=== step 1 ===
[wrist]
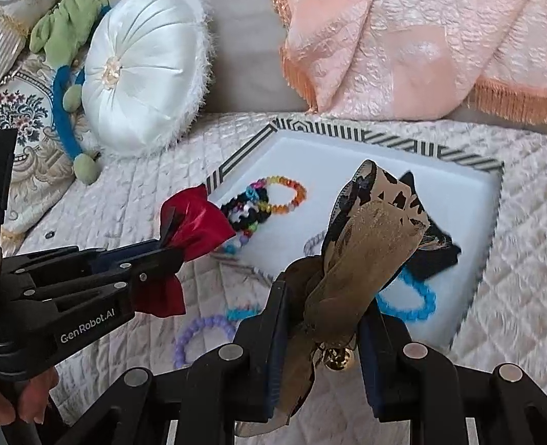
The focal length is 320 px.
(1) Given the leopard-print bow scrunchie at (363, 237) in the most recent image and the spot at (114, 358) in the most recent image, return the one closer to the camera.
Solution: The leopard-print bow scrunchie at (363, 237) in the most recent image
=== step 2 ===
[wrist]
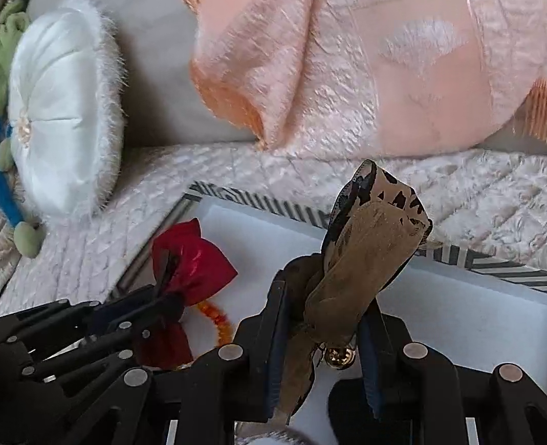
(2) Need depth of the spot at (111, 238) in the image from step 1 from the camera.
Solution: 44.0 cm
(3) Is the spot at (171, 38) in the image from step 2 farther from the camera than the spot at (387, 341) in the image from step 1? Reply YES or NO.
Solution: YES
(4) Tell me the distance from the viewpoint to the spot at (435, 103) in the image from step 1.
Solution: 39.0 cm
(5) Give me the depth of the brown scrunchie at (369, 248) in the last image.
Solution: 9.3 cm
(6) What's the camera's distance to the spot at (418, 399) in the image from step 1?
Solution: 6.0 cm
